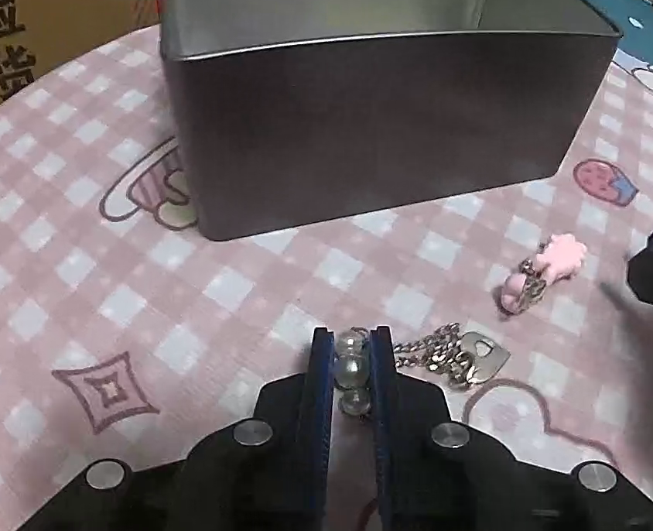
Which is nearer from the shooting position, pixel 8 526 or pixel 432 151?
pixel 8 526

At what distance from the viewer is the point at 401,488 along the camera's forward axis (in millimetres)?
72

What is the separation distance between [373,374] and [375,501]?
0.037 meters

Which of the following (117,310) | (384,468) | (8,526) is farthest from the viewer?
(117,310)

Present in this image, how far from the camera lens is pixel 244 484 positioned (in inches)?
2.94

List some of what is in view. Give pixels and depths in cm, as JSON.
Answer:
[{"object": "clasp", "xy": [547, 271], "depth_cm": 14.6}, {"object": "heart tag", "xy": [462, 358], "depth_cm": 13.6}, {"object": "dark open tin box", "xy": [377, 114], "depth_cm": 12.7}]

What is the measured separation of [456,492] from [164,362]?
3.58 inches

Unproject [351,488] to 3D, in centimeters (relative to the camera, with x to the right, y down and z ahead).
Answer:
(0.6, 5.8, 11.5)

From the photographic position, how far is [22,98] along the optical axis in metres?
0.195

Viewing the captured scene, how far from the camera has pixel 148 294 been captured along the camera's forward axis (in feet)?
0.468

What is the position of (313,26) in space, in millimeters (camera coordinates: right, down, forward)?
(-7, -105, 194)

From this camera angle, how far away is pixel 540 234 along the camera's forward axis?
162mm

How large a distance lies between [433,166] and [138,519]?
13.1 centimetres

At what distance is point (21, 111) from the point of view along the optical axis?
189mm

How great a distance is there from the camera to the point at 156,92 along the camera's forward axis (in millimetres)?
197

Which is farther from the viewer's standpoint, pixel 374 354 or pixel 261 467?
pixel 374 354

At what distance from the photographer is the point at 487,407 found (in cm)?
12.7

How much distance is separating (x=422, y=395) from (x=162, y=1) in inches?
4.94
